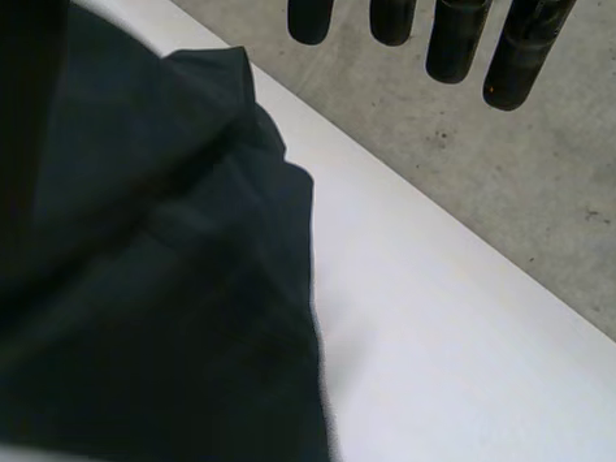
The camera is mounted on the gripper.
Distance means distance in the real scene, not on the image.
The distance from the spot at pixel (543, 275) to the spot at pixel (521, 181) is 12.4 centimeters.
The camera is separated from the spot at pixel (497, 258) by 65.2 centimeters.
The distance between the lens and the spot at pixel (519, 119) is 63.6 centimeters.
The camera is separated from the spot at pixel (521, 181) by 65.1 centimeters.
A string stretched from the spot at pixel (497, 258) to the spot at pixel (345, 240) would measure 30.7 centimeters.
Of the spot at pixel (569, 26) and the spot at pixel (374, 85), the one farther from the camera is the spot at pixel (374, 85).
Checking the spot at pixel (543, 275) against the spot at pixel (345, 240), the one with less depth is the spot at pixel (345, 240).
